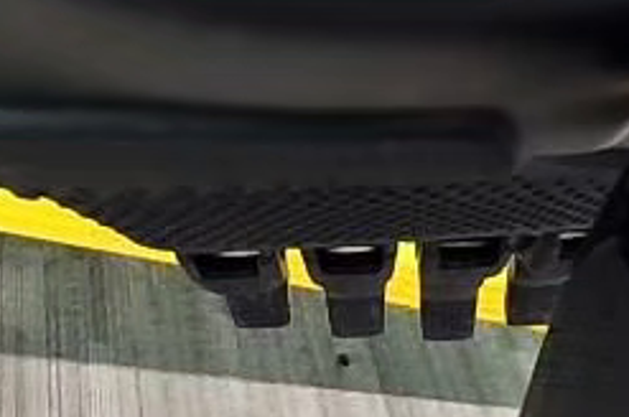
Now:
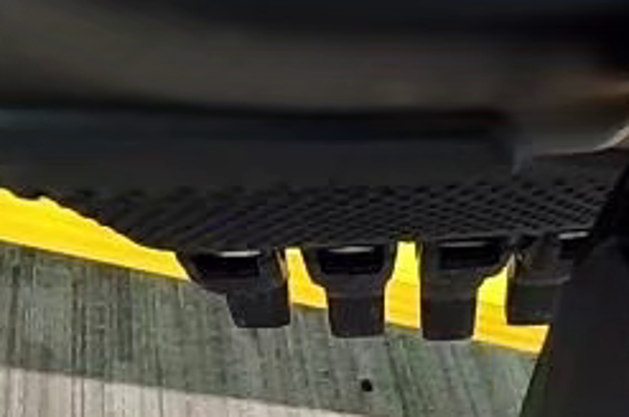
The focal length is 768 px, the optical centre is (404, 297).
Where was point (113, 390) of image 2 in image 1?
[89, 371]
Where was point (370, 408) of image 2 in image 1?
[347, 381]
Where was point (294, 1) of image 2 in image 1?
on the gripper
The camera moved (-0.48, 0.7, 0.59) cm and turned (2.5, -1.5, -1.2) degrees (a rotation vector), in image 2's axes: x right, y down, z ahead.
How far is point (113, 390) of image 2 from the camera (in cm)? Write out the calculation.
In image 1: (89, 371)
Lens distortion: small
Corrected for the turn = (89, 371) rotated by (-2.5, 1.5, 1.2) degrees = (109, 398)
Parallax in y = 398 - 390 = 8 px, too small to triangulate
Estimated depth ≈ 58.6 cm
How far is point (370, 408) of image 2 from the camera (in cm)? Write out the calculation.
In image 1: (347, 381)
Lens distortion: small
Corrected for the turn = (347, 381) rotated by (-2.5, 1.5, 1.2) degrees = (365, 414)
Parallax in y = 414 - 408 = 6 px, too small to triangulate
Estimated depth ≈ 69.6 cm
